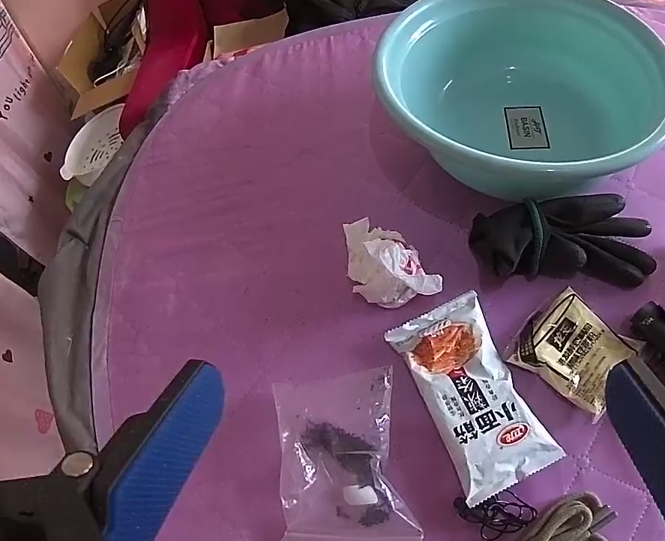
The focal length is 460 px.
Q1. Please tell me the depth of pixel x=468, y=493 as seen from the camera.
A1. About 26.8 centimeters.

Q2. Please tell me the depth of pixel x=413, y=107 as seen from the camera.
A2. About 38.8 centimeters.

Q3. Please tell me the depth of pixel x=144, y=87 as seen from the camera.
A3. About 95.1 centimeters.

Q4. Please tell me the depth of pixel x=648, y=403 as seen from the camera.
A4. About 7.8 centimeters.

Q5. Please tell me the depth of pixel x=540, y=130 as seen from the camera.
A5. About 39.8 centimeters.

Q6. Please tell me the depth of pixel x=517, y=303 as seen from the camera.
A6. About 33.5 centimeters.

